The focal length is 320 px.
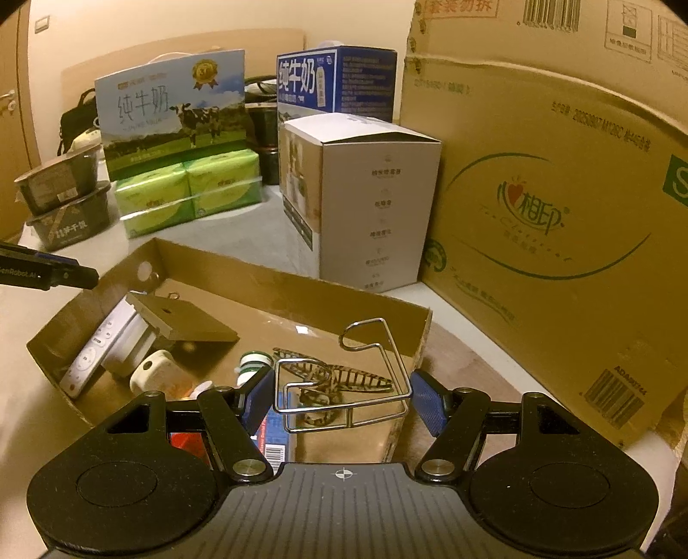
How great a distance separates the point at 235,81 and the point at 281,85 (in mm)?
88

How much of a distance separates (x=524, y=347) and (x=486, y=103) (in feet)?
0.782

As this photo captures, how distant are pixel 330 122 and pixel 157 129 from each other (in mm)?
352

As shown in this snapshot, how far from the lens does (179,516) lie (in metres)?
0.040

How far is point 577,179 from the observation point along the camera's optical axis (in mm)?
186

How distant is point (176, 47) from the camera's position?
3.429 feet

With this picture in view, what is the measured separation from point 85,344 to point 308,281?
0.265 m

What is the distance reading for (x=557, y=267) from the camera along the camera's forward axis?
0.751 ft

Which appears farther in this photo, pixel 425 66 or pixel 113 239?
pixel 113 239

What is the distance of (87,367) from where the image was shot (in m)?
0.245

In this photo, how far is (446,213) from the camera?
0.328 meters

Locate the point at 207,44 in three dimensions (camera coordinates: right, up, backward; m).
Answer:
(-0.680, 1.266, -1.129)

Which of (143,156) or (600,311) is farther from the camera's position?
(143,156)

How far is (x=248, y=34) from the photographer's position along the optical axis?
3.950 ft

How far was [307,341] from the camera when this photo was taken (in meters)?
0.316

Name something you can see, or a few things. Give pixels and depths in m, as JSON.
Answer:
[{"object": "shallow cardboard tray", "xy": [275, 280], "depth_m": 0.306}, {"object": "big cardboard carton", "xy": [559, 207], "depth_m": 0.209}, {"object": "flat gold box", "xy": [189, 320], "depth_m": 0.272}, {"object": "striped hair clip", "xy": [344, 376], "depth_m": 0.284}, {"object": "white remote", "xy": [93, 357], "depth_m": 0.253}, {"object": "white product box", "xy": [366, 207], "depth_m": 0.299}]

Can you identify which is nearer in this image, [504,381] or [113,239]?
[504,381]

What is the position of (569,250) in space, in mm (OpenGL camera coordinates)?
(185, 38, -213)
